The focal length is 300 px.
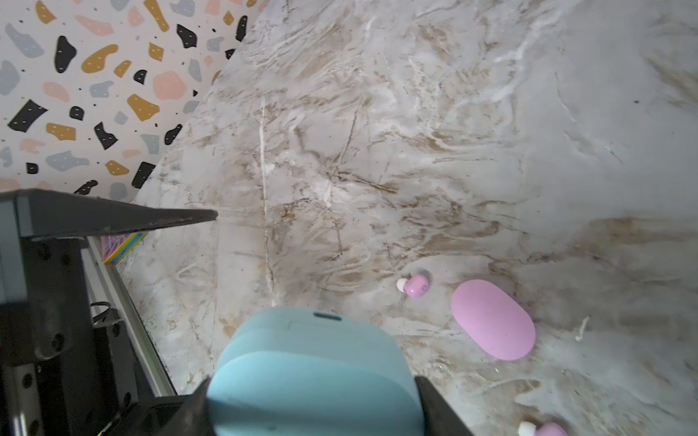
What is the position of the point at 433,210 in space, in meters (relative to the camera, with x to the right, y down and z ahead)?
(0.080, -0.006, 0.309)

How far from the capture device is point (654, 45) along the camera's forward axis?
0.952ft

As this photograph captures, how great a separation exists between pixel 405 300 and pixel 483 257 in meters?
0.08

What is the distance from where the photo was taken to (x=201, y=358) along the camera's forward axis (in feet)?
1.14

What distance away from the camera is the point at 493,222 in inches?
11.25

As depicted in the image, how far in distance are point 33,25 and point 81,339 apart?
520 mm

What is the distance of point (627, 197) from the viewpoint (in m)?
0.26

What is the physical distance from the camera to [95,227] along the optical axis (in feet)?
0.42

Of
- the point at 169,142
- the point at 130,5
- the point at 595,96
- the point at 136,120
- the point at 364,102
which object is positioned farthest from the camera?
the point at 169,142

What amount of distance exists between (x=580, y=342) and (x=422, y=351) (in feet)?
0.36

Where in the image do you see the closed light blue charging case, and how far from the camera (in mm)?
(315, 393), 77 mm

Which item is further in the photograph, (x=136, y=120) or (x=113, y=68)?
(x=136, y=120)

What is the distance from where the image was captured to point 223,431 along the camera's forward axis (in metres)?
0.08

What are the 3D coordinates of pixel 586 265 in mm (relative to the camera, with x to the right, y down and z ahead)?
(176, 34, 251)

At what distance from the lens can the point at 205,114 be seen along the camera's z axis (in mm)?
525

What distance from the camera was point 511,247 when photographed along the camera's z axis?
273 millimetres

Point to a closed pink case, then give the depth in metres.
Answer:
[492,321], 0.236 metres

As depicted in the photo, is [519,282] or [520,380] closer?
[520,380]

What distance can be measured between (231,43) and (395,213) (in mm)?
536
